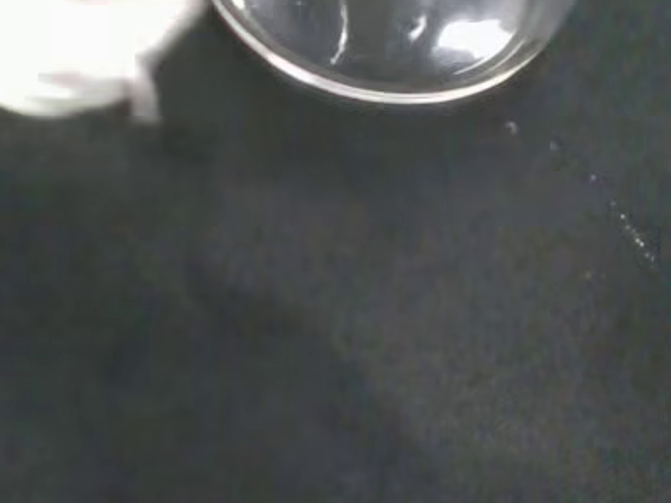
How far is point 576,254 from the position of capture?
0.511 feet

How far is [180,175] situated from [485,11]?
5.8 cm

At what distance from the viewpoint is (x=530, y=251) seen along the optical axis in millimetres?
155

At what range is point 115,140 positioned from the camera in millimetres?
154

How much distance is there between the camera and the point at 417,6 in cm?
17.2

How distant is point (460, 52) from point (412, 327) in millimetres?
49

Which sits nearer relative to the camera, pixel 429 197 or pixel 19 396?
pixel 19 396

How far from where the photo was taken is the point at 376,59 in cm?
16.7

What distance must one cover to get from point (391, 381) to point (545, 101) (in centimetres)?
5.7

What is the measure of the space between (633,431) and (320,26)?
0.078 meters

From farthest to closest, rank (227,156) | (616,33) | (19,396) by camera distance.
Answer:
(616,33) → (227,156) → (19,396)

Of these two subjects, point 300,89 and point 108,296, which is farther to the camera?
point 300,89

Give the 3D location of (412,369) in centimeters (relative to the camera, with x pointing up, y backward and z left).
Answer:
(-1.6, -14.2, -1.0)

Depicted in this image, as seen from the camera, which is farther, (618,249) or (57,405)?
(618,249)

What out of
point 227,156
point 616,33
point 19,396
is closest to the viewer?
point 19,396

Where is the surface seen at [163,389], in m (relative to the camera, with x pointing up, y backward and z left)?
(-0.018, -0.135, 0.022)

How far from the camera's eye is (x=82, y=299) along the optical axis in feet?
0.460

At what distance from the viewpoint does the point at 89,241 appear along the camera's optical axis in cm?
14.5

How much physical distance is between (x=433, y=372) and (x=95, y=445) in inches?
1.79

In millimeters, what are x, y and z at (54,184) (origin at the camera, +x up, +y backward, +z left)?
(9, -149, 39)

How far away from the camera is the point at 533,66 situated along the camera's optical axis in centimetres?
17.3

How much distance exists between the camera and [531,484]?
0.136 meters
